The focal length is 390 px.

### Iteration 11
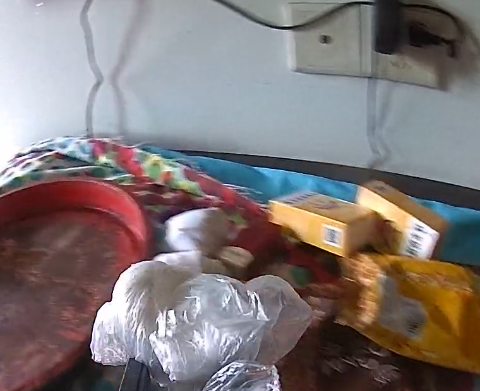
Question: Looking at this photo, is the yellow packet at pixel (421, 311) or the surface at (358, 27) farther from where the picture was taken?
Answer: surface at (358, 27)

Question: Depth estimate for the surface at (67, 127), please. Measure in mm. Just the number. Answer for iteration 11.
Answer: 623


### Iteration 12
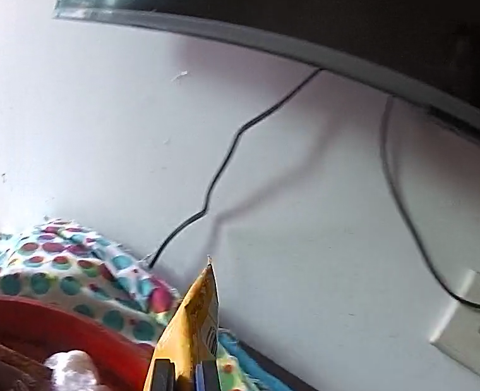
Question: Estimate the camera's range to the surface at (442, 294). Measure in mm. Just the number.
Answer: 330

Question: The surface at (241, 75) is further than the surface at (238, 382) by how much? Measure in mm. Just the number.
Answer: 80

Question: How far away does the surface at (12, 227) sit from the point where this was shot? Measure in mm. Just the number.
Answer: 659


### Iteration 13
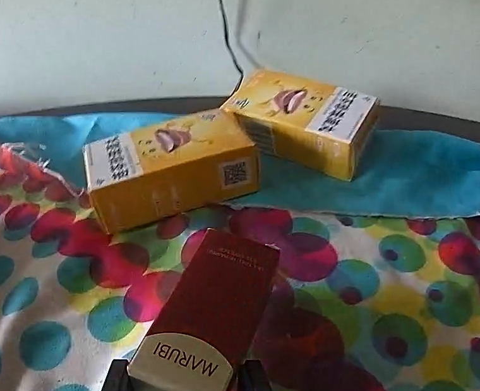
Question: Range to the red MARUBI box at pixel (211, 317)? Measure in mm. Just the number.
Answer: 110


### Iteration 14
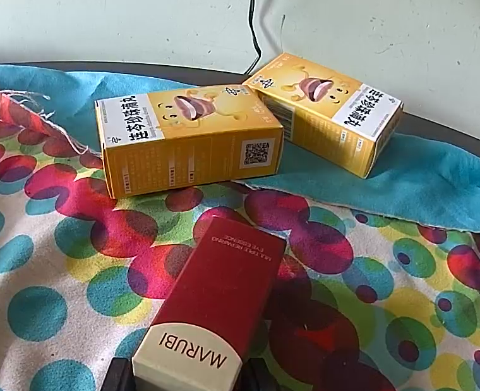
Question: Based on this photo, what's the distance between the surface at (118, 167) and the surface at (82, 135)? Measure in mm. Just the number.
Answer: 70


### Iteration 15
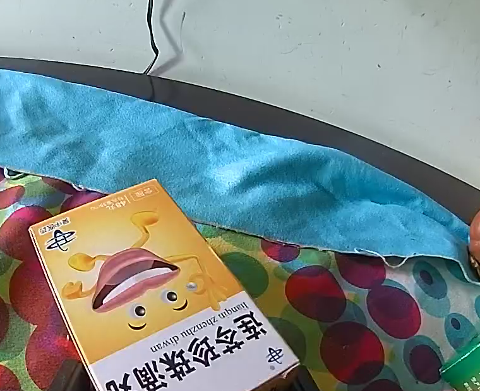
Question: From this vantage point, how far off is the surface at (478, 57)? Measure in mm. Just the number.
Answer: 240

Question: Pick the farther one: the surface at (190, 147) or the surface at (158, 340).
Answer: surface at (190, 147)

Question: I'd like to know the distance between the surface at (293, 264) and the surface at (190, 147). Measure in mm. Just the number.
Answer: 92

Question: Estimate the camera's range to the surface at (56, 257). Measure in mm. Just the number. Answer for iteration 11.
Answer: 388

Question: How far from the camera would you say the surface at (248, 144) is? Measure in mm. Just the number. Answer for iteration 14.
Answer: 187

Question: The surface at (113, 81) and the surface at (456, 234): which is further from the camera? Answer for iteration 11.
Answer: surface at (113, 81)

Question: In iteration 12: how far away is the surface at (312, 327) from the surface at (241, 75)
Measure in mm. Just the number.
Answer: 280

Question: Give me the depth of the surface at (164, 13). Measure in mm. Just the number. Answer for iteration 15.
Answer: 273

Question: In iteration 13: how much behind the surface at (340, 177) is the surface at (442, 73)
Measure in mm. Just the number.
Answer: 69

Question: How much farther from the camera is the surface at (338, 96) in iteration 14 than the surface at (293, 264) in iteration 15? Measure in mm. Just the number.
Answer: 48

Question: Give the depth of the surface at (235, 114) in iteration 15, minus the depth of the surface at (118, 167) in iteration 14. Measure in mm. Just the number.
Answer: 106

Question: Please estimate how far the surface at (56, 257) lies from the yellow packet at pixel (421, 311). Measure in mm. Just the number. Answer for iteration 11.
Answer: 359

